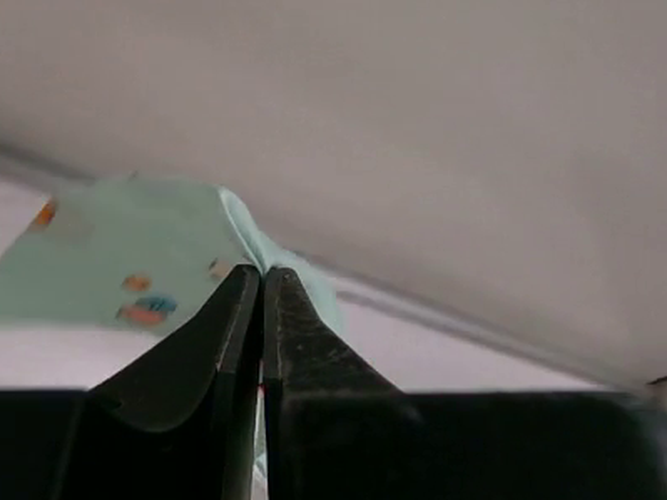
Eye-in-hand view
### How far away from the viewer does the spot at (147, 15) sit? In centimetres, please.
Estimated at 45.9cm.

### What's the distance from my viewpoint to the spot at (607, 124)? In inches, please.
Approximately 21.4in.

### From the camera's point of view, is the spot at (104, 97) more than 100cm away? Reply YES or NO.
NO.

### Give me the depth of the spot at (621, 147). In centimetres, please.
It's about 56.7cm away.

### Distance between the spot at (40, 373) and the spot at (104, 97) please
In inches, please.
Around 9.3in.

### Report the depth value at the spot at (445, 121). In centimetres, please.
54.7cm.

